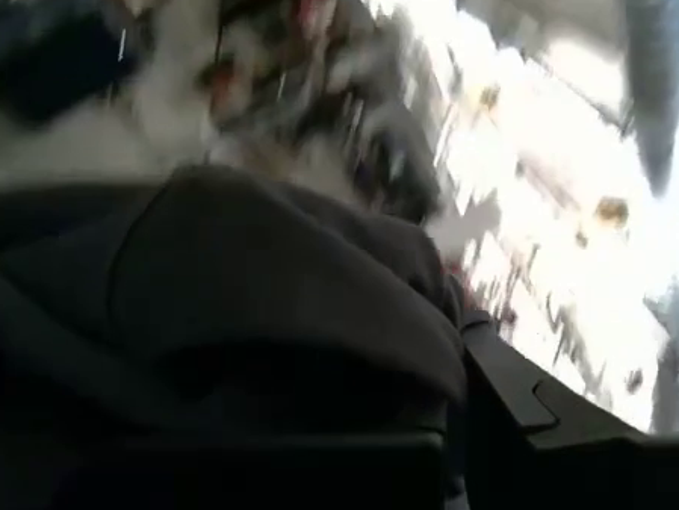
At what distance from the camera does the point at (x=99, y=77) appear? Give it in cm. 190.2 centimeters
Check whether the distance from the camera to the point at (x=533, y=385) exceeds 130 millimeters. No
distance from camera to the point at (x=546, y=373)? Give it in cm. 7.1 centimeters
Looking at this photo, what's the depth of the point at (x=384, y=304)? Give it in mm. 78 millimeters
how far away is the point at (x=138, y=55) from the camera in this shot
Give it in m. 1.919 meters
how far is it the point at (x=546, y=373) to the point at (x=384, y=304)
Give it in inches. 1.1 inches
